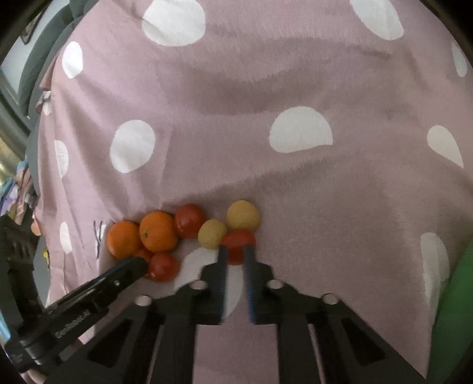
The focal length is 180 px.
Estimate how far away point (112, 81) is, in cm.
15.0
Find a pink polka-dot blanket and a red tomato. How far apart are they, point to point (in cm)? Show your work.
Pink polka-dot blanket: pixel (329, 113), depth ≈ 15.9 cm
Red tomato: pixel (189, 218), depth ≈ 15.6 cm
Gap across the image ≈ 17.7 cm
Depth gap = 15.9 − 15.6 = 0.3 cm
Distance = √(gap across the image² + depth gap²) = √(17.7² + 0.3²) = 17.7 cm
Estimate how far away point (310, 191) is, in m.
0.135
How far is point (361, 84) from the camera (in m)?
0.124
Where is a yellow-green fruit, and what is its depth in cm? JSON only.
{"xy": [214, 229], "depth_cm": 14.5}
